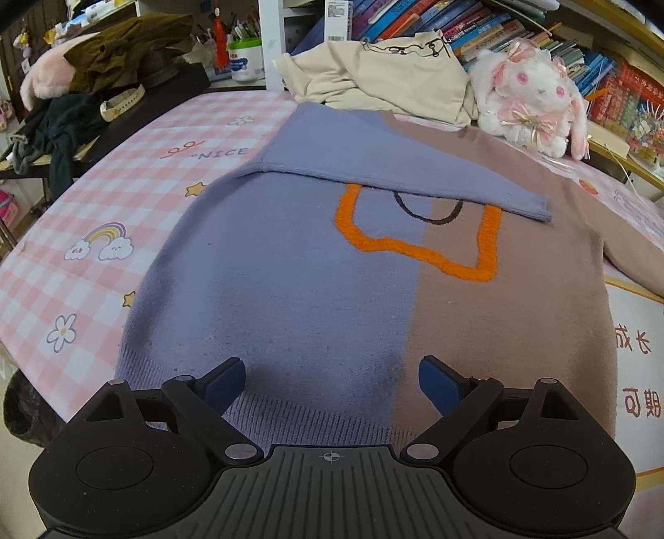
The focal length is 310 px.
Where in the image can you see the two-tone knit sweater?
[315,265]

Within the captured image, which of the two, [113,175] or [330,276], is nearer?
[330,276]

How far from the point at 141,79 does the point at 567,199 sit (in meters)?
0.738

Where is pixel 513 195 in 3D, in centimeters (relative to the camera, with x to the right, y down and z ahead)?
(17.8, -9.0, 26.0)

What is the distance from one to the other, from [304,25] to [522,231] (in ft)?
2.046

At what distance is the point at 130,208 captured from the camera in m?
0.276

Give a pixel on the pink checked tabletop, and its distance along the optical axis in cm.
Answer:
(83, 216), 27.5 cm

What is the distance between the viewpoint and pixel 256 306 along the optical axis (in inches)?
7.51

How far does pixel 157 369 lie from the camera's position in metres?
0.159

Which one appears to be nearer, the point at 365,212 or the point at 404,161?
the point at 365,212

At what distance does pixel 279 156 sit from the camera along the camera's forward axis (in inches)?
11.63

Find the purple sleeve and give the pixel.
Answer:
[398,182]

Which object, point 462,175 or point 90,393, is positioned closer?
point 90,393

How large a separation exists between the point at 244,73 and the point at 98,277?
0.546 metres

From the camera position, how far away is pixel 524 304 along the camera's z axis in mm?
193

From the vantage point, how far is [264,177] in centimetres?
28.0

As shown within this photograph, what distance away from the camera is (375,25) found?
41.4 cm

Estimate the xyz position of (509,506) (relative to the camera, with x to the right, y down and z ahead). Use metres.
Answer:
(0.032, 0.040, 0.039)

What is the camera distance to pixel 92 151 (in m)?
0.373

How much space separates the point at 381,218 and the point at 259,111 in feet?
1.090
